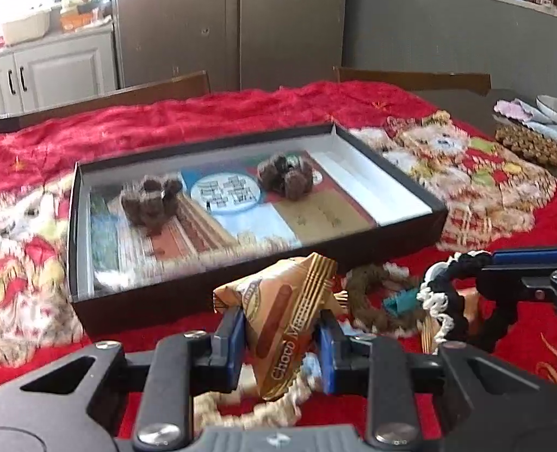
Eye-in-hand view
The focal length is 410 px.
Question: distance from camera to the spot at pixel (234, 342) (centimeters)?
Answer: It's about 11.7 centimeters away.

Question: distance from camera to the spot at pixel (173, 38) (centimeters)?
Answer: It's about 131.2 centimeters away.

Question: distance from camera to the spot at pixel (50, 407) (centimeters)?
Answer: It's about 6.2 centimeters away.

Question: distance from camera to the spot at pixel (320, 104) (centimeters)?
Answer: It's about 66.5 centimeters away.

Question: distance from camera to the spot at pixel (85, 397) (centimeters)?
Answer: It's about 6.8 centimeters away.

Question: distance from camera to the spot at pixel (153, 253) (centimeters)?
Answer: It's about 33.5 centimeters away.

